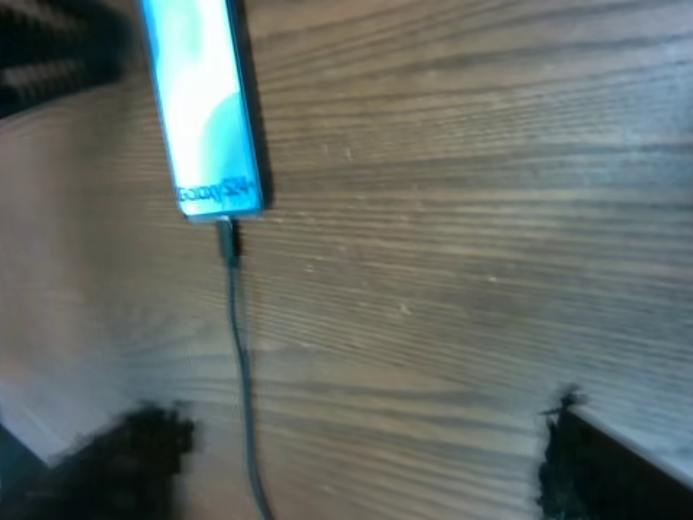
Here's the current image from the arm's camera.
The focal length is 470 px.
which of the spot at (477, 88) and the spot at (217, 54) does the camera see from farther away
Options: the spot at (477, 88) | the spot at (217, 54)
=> the spot at (217, 54)
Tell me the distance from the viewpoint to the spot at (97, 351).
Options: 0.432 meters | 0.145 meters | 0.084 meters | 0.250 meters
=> 0.432 meters
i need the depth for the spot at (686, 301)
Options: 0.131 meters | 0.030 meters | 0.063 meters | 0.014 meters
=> 0.131 meters
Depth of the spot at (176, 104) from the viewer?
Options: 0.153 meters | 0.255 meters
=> 0.255 meters
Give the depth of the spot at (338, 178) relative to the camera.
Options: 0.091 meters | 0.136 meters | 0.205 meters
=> 0.205 meters
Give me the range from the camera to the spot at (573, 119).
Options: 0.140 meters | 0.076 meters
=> 0.140 meters
